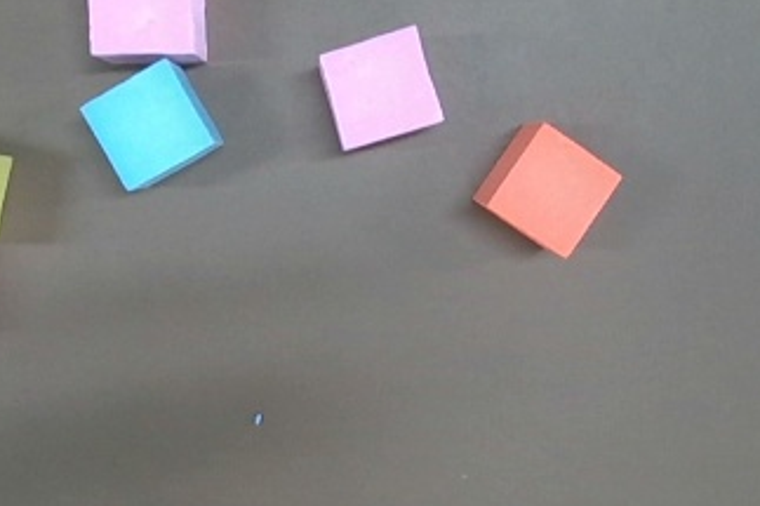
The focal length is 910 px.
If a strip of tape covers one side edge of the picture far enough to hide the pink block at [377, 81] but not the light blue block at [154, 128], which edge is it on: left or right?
right
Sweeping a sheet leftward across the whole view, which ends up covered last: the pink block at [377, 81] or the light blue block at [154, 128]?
the light blue block
